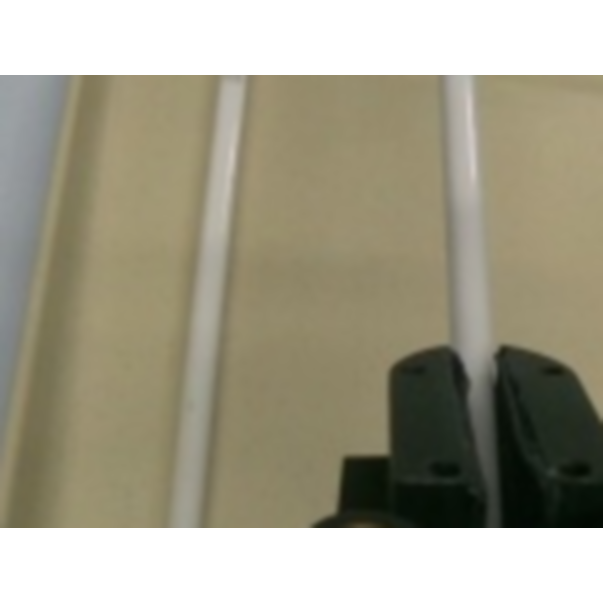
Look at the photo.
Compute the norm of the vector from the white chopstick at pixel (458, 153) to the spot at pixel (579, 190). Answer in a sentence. My estimate is 10.1 centimetres.
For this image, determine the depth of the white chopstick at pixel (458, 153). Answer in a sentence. The white chopstick at pixel (458, 153) sits about 13.1 centimetres away.
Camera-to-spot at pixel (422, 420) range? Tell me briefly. Roughly 8.6 centimetres from the viewpoint.
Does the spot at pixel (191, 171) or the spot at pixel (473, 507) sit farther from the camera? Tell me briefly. The spot at pixel (191, 171), by depth.
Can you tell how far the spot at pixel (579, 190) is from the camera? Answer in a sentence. That's 21.8 centimetres.
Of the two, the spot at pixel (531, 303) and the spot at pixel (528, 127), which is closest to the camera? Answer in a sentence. The spot at pixel (531, 303) is the nearer one.
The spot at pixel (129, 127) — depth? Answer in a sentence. It's 20.7 centimetres away.
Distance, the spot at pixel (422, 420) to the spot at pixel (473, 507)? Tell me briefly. approx 1.4 centimetres
